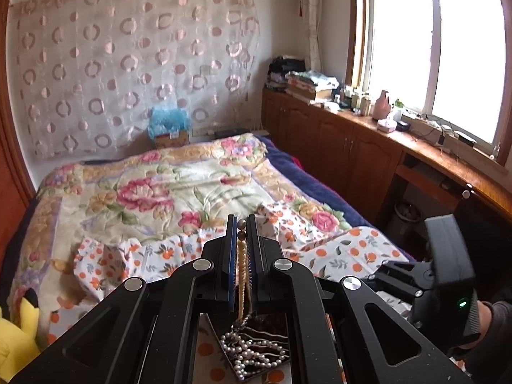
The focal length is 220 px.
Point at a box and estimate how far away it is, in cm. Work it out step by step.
Position in the image: (169, 140)
Opposite edges: (154, 144), (188, 136)
Size in pixels = √((188 - 154)² + (144 - 136)²) = 35 px
Physical size ≈ 29.3 cm
Distance = focal length × physical size / size in pixels = 220 × 29.3 / 35 = 184.2 cm
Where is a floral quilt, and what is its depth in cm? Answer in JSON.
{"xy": [153, 197], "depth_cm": 94.8}
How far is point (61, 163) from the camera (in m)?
1.530
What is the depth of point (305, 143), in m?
1.805
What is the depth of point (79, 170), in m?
1.017
